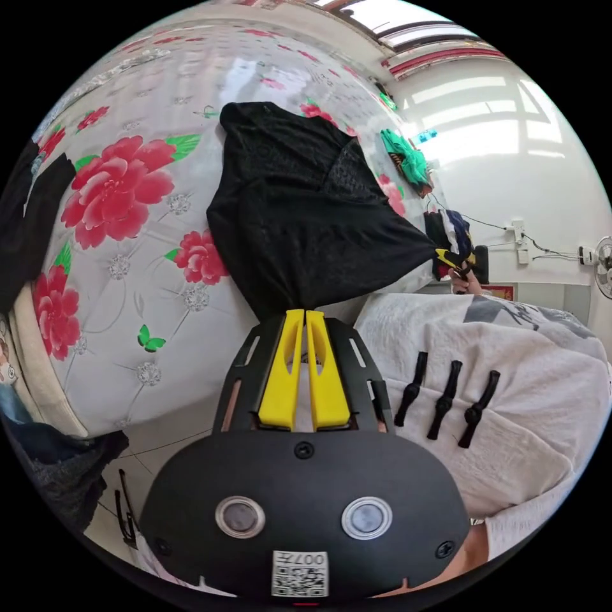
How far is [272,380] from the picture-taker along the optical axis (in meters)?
0.073

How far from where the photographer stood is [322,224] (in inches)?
12.09

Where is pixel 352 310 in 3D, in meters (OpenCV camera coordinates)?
(0.091, 0.001, 0.370)

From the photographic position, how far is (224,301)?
21.8cm

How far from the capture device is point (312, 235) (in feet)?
0.971

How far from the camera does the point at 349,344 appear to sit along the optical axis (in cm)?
9.3

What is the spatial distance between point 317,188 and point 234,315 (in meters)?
0.277

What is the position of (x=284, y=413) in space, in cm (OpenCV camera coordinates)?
(-1.0, 3.9, 6.1)

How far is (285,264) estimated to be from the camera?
0.265 meters

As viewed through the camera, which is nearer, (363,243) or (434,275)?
(363,243)

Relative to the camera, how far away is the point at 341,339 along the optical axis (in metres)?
0.096

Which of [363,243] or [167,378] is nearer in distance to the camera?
[167,378]

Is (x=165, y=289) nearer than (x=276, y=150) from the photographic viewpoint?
Yes

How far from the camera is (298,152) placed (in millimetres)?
269

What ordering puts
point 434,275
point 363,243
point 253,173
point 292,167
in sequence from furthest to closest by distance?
1. point 434,275
2. point 363,243
3. point 292,167
4. point 253,173

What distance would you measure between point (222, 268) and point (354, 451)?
0.236 meters

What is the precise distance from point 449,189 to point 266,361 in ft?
5.597

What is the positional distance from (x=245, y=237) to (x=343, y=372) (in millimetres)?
222

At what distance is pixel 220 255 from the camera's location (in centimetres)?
21.2

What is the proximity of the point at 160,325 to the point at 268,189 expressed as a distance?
0.246m

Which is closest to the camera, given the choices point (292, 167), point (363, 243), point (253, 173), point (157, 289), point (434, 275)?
point (157, 289)

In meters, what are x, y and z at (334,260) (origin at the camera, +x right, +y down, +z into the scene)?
(0.045, -0.091, 0.321)

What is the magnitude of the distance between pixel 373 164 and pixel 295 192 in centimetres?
41.5
